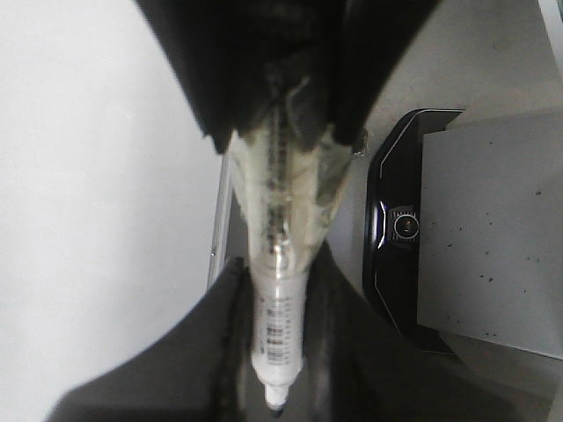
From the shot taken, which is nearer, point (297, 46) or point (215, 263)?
point (297, 46)

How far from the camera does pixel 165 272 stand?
1.191ft

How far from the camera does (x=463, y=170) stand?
26.81 inches

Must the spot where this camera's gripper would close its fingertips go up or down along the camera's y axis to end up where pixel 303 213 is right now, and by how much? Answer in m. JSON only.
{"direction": "up", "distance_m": 0.029}

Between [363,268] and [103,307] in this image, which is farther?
[363,268]

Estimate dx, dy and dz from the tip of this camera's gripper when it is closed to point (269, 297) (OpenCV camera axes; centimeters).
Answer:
(-0.2, -1.1, -2.4)

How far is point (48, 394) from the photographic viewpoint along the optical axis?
0.287m

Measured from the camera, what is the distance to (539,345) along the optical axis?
501 millimetres

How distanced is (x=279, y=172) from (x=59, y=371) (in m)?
0.291

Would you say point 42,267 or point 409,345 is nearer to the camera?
point 409,345

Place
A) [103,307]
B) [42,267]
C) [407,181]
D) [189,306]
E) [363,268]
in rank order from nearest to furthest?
[42,267] → [103,307] → [189,306] → [407,181] → [363,268]

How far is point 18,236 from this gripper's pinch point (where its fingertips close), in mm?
223

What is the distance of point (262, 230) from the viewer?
0.272ft

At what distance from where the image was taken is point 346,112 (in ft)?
0.232

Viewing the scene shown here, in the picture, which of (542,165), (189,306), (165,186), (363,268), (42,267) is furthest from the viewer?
(363,268)

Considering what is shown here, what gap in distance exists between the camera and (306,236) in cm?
8.4

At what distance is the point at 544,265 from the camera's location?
502 millimetres

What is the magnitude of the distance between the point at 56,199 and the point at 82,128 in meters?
0.050

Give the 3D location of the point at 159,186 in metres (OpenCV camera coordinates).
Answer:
(-0.100, -0.005, 0.354)

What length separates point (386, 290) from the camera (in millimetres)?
879

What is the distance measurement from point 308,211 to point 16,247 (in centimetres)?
25.4

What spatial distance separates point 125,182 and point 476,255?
1.670 ft

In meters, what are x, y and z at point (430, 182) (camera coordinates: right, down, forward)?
(0.268, -0.019, 0.785)

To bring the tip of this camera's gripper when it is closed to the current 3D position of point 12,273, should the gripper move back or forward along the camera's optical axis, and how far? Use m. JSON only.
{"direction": "forward", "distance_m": 0.151}

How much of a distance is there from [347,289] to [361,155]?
3.055ft

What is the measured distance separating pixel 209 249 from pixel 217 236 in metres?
0.014

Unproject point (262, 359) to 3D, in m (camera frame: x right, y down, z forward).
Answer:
(-0.005, 0.040, 0.105)
